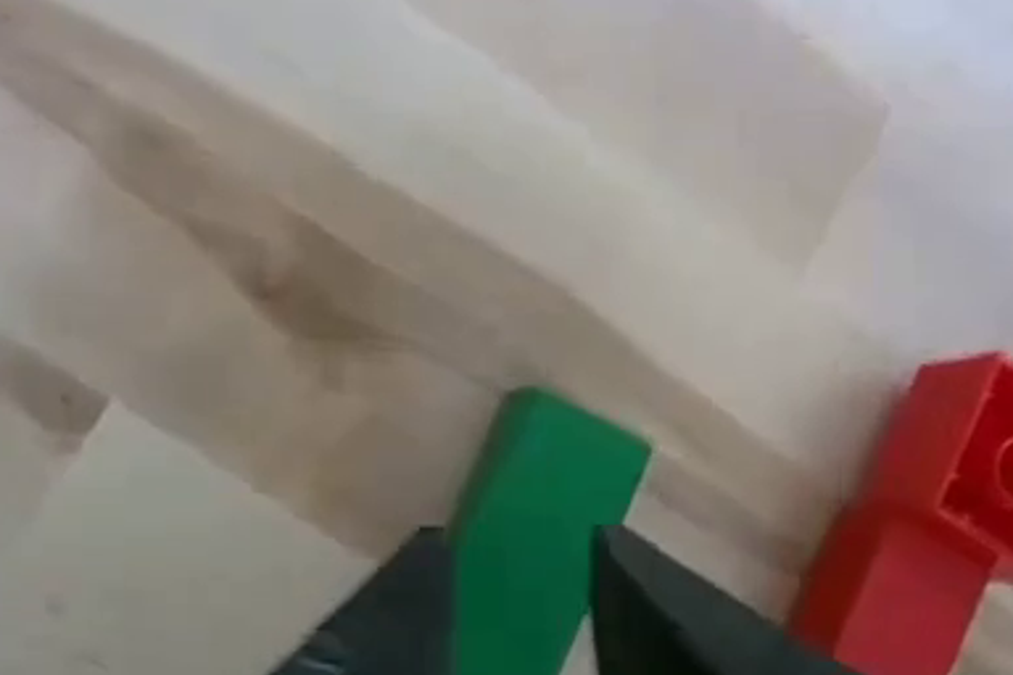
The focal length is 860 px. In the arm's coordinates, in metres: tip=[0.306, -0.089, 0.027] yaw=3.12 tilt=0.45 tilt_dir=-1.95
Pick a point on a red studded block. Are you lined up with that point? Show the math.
Red studded block: pixel (958, 523)
Spot straight below the gripper: (496, 549)
Gap right in the image ≈ 0.080 m
Gap up in the image ≈ 0.004 m
Image right, in the arm's axes = (cos(yaw), sin(yaw)) = (cos(3.12), sin(3.12)) = (-1.000, 0.022)
Image up, in the arm's axes = (-sin(yaw), cos(yaw)) = (-0.022, -1.000)
Move = gap right × image right + gap up × image up = 0.080 × (-1.000, 0.022) + 0.004 × (-0.022, -1.000) = (-0.080, -0.002) m
Goal = tip + move = (0.306, -0.089) + (-0.080, -0.002) = (0.226, -0.091) m
Distance to move = √((-0.080)² + (-0.002)²) = 0.080 m
Lined up (within 0.02 m)? 0.080 ≥ 0.02, so no
